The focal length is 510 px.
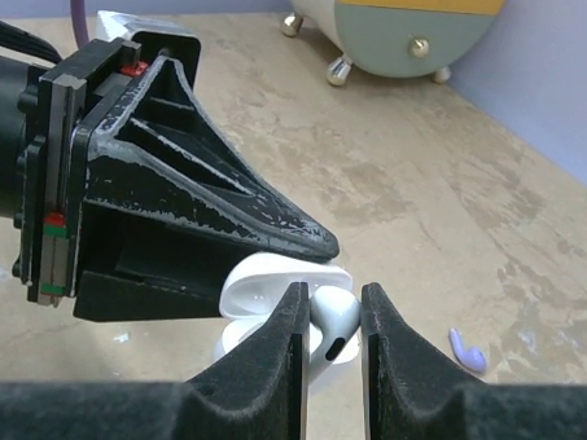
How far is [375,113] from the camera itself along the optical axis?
54.4 centimetres

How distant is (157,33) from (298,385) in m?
0.20

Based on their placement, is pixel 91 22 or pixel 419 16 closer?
pixel 419 16

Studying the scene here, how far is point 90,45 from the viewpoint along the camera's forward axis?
0.646 feet

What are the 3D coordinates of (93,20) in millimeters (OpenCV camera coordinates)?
(-219, -221, 590)

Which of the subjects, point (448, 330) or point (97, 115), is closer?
point (97, 115)

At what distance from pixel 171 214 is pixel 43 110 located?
0.04m

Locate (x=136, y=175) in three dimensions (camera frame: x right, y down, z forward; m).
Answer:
(-0.045, -0.013, 0.152)

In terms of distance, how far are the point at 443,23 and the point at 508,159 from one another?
16.4cm

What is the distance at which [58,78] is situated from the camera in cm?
14.9

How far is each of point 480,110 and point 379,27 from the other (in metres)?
0.17

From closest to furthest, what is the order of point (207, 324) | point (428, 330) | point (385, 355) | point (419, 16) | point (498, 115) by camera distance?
1. point (385, 355)
2. point (207, 324)
3. point (428, 330)
4. point (419, 16)
5. point (498, 115)

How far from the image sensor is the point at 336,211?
40.9 centimetres

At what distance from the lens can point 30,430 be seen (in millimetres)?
34

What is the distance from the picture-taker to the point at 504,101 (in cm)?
60.6

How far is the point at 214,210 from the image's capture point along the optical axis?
0.16 metres

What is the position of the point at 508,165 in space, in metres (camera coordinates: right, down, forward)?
(0.227, -0.058, 0.520)

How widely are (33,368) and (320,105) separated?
1.199 ft

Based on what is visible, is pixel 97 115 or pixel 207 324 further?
pixel 207 324

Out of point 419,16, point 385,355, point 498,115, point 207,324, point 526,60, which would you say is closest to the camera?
point 385,355

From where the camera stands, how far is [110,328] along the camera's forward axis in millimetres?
296

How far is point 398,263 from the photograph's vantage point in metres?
0.38

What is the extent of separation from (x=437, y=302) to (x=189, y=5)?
50.8cm
